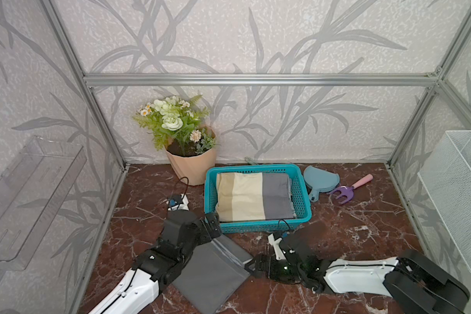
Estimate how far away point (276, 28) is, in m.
0.86
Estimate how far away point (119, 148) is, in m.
1.20
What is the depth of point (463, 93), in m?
0.88
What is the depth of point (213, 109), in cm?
108.2
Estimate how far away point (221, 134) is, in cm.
117.0
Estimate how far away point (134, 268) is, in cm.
55.5
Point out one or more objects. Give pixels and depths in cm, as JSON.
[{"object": "pink handled brush", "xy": [368, 177], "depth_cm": 116.7}]
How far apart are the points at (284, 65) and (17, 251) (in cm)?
88.0
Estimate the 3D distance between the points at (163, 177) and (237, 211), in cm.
39.8
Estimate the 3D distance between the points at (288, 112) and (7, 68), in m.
0.84
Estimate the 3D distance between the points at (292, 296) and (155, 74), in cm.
84.7
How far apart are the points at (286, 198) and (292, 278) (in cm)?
34.4
